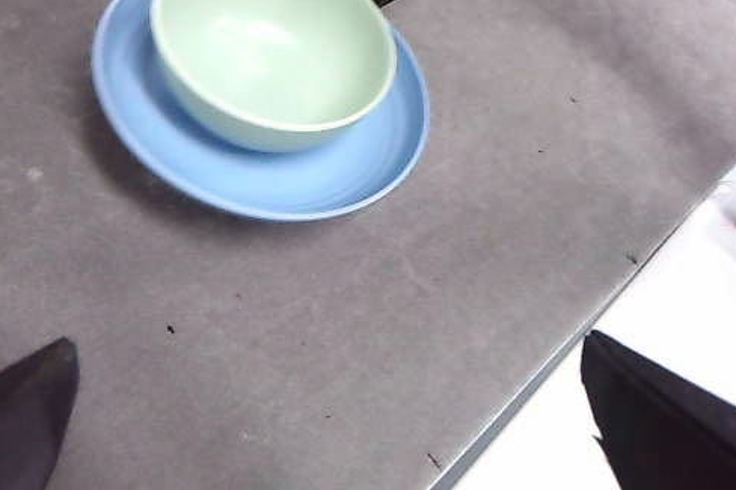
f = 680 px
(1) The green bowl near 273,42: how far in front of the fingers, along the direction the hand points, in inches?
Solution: 14.8 in
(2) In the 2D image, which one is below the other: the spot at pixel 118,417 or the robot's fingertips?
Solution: the spot at pixel 118,417
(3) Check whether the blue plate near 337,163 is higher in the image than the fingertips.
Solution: yes
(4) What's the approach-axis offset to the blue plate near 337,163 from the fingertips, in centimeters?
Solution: 32.4 cm
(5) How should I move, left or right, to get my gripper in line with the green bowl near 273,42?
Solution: left
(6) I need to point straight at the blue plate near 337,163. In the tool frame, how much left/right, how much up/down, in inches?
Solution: right 0.1 in, down 2.8 in
